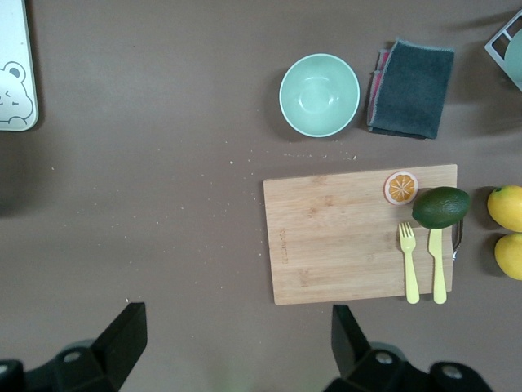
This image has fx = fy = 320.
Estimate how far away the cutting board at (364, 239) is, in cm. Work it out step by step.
Actual size ≈ 23.4 cm
Edges: (359, 172), (369, 298)
Size in the image = sqrt((369 - 359)^2 + (298 - 172)^2) = 126 px
Depth = focal length * actual size / size in the image = 320 * 23.4 / 126 = 59.4 cm
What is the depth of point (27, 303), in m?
0.613
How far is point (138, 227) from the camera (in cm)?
57.6
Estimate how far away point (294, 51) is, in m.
0.505
